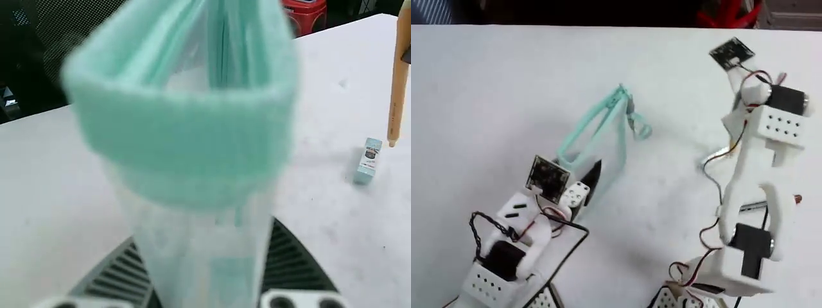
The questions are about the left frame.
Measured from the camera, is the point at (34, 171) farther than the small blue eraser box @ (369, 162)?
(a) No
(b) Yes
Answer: (b)
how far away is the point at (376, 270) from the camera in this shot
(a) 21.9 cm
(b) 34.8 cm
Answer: (a)
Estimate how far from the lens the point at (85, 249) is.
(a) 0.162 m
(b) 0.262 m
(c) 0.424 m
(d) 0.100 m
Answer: (b)
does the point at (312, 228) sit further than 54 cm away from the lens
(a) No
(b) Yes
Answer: (a)
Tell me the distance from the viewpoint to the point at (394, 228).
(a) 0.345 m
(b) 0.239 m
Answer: (b)
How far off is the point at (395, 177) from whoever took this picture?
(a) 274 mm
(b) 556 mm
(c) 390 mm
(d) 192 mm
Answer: (a)
